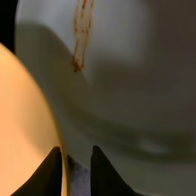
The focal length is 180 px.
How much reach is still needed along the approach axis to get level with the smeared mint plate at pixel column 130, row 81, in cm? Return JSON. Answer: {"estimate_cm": 3.8}
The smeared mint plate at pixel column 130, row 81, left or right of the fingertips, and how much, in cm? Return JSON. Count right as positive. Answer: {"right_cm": 3.7}
